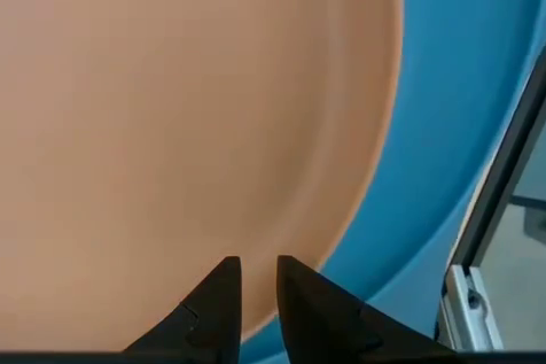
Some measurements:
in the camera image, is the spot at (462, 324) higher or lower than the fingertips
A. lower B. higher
A. lower
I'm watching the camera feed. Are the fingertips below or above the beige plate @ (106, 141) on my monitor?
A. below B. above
A. below
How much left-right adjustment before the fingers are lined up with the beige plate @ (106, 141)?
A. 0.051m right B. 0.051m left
B. 0.051m left
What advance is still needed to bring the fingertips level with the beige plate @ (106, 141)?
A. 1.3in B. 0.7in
A. 1.3in
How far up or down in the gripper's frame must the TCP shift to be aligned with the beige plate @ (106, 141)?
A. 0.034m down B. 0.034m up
B. 0.034m up
